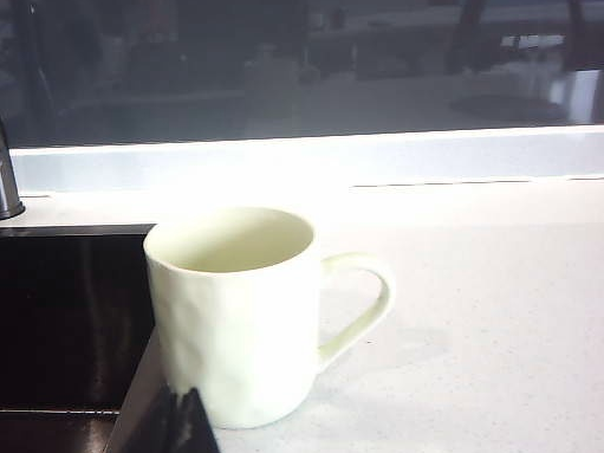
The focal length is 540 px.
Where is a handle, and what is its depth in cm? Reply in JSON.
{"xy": [361, 261], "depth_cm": 26.7}
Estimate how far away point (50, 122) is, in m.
0.628
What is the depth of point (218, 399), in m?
0.259
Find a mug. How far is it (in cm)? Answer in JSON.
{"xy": [216, 304], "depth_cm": 23.7}
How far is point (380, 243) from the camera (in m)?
0.460
